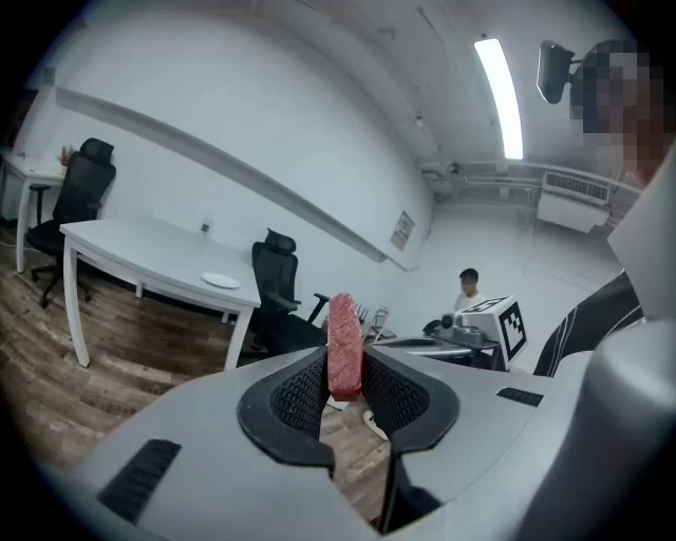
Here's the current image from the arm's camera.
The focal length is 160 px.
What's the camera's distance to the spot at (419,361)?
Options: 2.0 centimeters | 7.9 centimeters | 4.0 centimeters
7.9 centimeters
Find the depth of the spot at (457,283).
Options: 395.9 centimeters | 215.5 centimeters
215.5 centimeters
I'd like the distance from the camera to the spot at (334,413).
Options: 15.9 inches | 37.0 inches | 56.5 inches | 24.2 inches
37.0 inches
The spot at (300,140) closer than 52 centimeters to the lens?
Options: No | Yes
No
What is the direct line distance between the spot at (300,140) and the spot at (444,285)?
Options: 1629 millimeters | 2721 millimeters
2721 millimeters
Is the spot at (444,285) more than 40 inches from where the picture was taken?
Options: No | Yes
Yes
